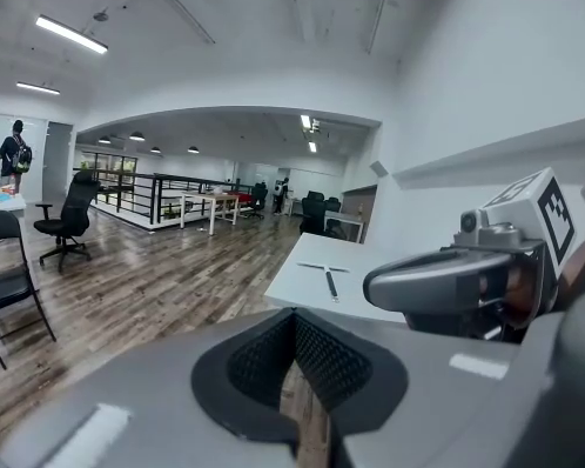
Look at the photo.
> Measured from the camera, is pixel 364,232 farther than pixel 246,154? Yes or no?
no
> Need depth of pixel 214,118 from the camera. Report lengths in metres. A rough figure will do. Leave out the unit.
4.1
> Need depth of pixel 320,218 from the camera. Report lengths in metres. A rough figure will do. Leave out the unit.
3.2
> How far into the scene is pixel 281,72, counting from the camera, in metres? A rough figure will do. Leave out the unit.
1.9
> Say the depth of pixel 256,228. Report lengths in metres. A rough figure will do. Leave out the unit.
4.3
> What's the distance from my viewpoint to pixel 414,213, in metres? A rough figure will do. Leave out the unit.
1.5
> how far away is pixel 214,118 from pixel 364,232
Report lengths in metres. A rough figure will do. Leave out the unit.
4.8
